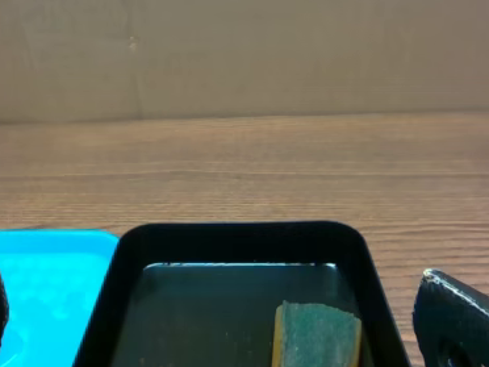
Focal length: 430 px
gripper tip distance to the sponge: 19 centimetres
